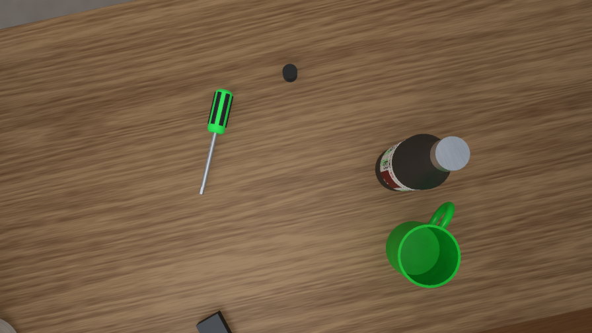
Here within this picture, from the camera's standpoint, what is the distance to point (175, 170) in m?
0.636

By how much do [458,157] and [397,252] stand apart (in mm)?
187

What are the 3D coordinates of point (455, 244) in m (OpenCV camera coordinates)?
(0.189, 0.092, 0.549)

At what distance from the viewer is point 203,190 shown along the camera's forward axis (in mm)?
618

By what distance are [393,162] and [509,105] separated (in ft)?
0.787

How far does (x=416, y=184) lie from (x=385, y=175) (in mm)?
85

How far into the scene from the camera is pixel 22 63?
0.647 metres

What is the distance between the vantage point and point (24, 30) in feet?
2.133

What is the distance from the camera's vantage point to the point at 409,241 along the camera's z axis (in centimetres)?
62.2

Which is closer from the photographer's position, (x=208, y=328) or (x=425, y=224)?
(x=425, y=224)

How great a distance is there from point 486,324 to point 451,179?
198 mm

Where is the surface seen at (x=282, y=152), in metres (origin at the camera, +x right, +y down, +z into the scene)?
(-0.019, -0.019, 0.636)

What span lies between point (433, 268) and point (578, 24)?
1.293ft

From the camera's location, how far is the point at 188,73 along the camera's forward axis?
644 millimetres

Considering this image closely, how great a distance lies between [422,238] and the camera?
24.51 inches

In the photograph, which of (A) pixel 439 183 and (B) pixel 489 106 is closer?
(A) pixel 439 183

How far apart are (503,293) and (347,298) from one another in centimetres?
20.9

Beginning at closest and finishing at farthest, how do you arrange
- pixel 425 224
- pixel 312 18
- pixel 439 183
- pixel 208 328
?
pixel 439 183 < pixel 425 224 < pixel 208 328 < pixel 312 18

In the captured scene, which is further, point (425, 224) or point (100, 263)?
point (100, 263)

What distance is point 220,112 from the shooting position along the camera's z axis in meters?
0.616

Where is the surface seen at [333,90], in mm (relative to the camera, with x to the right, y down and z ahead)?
(52, -105, 641)

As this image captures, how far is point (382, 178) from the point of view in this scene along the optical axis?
599 mm

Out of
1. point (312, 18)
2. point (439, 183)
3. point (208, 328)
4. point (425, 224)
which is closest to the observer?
point (439, 183)
